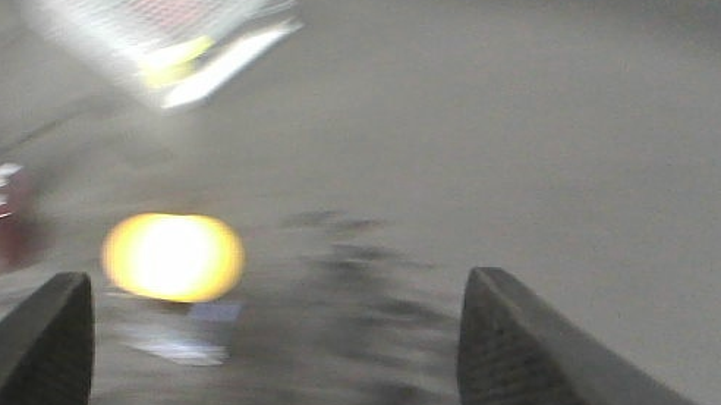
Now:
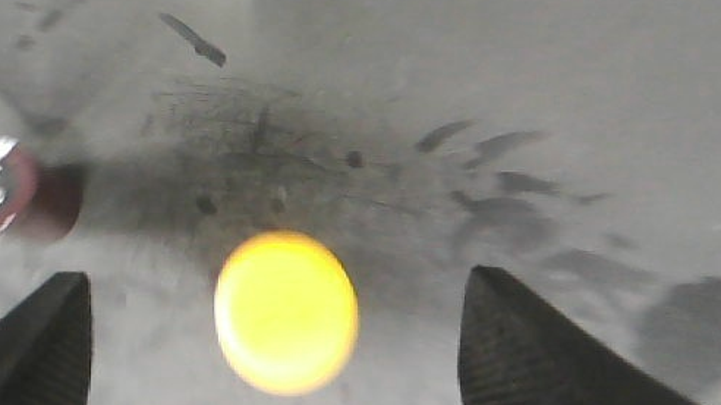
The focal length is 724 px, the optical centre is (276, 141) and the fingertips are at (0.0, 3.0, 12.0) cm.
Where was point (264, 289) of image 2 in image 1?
[169, 247]
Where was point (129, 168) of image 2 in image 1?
[71, 229]
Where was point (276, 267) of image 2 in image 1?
[181, 235]
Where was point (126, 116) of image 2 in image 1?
[75, 196]
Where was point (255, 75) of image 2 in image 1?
[179, 175]
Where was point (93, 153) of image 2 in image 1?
[45, 217]
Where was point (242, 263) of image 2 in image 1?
[154, 231]
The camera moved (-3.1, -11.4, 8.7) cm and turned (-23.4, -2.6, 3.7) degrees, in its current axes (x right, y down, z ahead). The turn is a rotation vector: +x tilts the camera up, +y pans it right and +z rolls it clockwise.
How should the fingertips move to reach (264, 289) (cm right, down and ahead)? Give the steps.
In image 1: (169, 247)
Lens distortion: small
With the camera's turn undone = (169, 247) rotated by (23.4, 2.6, -3.7) degrees = (198, -48)
Shift in y = -48 - 289 = -337 px
Pixels from centre = -48 - 141 = -189 px
Depth = (focal length × move down - pixels from centre × move ahead) / shift = (724 × (-11.4) - (-189) × 8.7) / (-337) = (-8253.6 - (-1644.3)) / (-337) = -6609.3 / (-337) = 19.6 cm
Right of the camera = (x - centre x) × depth / focal length = (264 - 276) × 19.6 / 724 = -0.3 cm
Down from the camera = (y - centre y) × depth / focal length = (289 - 141) × 19.6 / 724 = 4.0 cm
From the fingertips = (right, down, depth) - fingertips = (-0.3, 4.0, 19.6) - (0.0, 3.0, 12.0) = (-0.3, 1.0, 7.6) cm
Would closing now pinch that exact spot? no
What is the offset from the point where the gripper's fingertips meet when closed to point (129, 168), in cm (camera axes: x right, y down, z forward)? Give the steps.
In image 1: (71, 229)
Lens distortion: small
With the camera's turn undone = (71, 229) rotated by (23.4, 2.6, -3.7) degrees = (97, -60)
Shift in y = -60 - 168 = -228 px
Pixels from centre = -60 - 141 = -201 px
Depth = (focal length × move down - pixels from centre × move ahead) / shift = (724 × (-11.4) - (-201) × 8.7) / (-228) = (-8253.6 - (-1748.7)) / (-228) = -6504.9 / (-228) = 28.5 cm
Right of the camera = (x - centre x) × depth / focal length = (129 - 276) × 28.5 / 724 = -5.8 cm
Down from the camera = (y - centre y) × depth / focal length = (168 - 141) × 28.5 / 724 = 1.1 cm
From the fingertips = (right, down, depth) - fingertips = (-5.8, 1.1, 28.5) - (0.0, 3.0, 12.0) = (-5.8, -1.9, 16.5) cm
Would closing now pinch that exact spot? no
